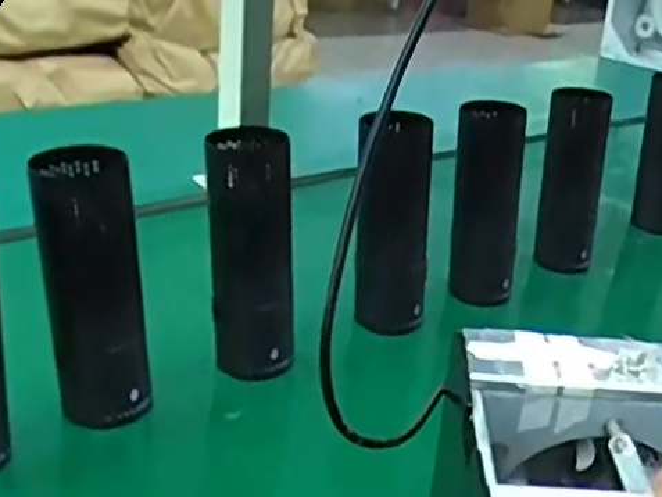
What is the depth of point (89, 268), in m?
0.51
